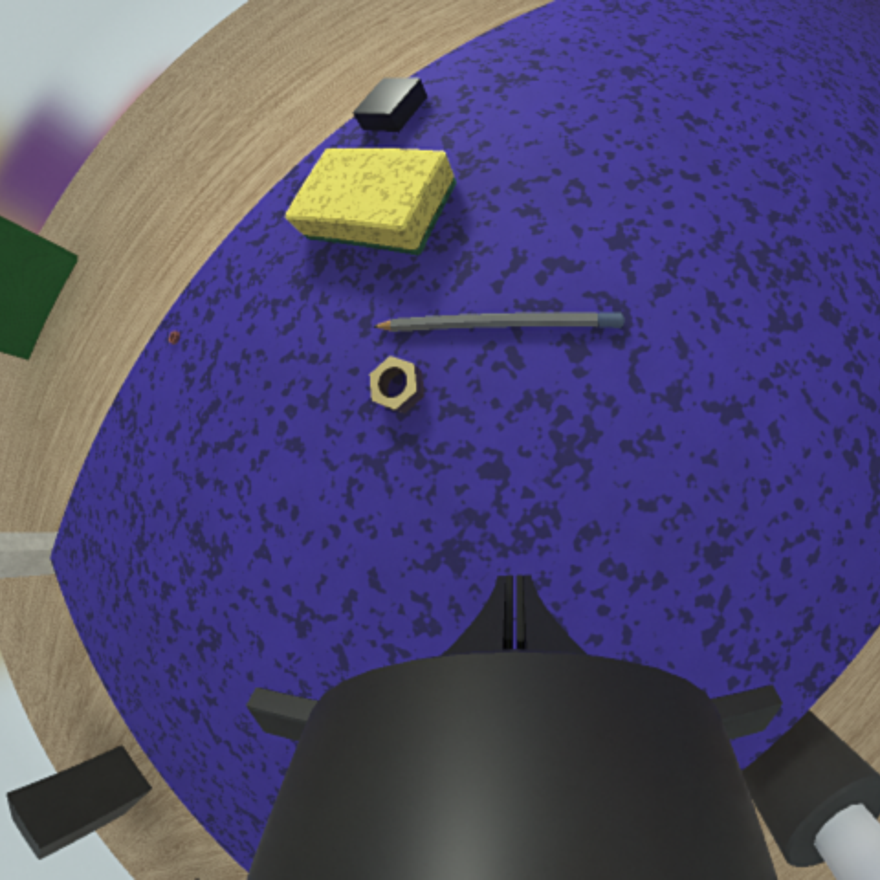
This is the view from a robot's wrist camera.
end effector tip to the sponge seen at [374, 198] distance (cm): 22.1
jaws-to-pencil seen at [503, 321] translation (cm; positive means right and up and forward): [-0.6, 5.6, 13.7]
shift to point the gripper at the nut seen at [385, 378] (cm; positive means right and up): [-7.0, 2.7]
end effector lateral offset to the block seen at [391, 105] (cm; count right as positive): -9.0
the spot at [424, 538] side-to-side offset from the fingertips (cm; use signs: + is right): -4.6
fingertip-to-spot at [596, 609] lateral offset (cm; count right as positive): 4.4
Fingers up or down in cam image for the block seen at [391, 105]: up
gripper move toward the spot at [151, 701] (cm; use signs: + is right and up and forward): [-32.4, -23.6, 4.6]
